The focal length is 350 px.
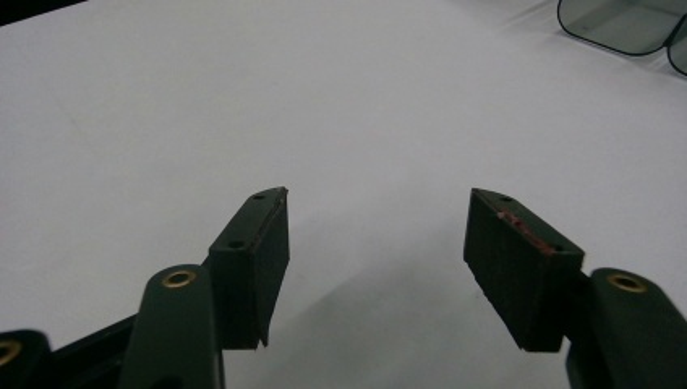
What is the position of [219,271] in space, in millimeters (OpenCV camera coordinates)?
(-24, 15, 68)

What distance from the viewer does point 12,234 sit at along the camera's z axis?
0.156m

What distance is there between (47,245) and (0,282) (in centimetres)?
2.0

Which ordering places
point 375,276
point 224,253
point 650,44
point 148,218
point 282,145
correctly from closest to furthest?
point 224,253 < point 375,276 < point 148,218 < point 282,145 < point 650,44

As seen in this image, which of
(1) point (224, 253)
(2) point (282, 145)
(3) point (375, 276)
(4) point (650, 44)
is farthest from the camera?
(4) point (650, 44)

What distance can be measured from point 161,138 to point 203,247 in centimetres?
7.9

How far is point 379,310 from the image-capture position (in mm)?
120

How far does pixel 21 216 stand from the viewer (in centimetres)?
16.2

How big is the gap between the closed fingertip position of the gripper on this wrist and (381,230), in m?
0.027

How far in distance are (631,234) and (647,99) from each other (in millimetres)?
87

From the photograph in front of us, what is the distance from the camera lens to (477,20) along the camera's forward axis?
0.234 m

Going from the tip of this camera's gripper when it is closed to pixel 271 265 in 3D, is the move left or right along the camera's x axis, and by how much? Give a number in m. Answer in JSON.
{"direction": "left", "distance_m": 0.026}

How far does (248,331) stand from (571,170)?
0.475 ft

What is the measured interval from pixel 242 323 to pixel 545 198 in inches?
4.99

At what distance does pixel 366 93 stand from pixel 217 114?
0.084m

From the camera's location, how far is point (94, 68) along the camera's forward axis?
240 millimetres

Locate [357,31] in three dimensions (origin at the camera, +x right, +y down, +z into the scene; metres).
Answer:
(0.009, -0.111, 0.238)

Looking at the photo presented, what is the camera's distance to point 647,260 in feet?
0.399

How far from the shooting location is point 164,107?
0.671 ft

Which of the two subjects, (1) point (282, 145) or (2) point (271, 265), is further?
(1) point (282, 145)

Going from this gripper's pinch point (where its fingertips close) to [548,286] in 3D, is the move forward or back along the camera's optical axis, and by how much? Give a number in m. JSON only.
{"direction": "back", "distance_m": 0.045}

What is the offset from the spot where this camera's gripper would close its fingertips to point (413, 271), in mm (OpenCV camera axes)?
(16, 20, 14)

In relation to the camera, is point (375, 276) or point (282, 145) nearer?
point (375, 276)

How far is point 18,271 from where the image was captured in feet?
0.470

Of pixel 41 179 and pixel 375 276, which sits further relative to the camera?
pixel 41 179

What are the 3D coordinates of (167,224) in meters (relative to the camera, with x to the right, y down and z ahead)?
(-0.076, 0.013, 0.151)

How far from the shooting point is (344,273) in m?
0.129
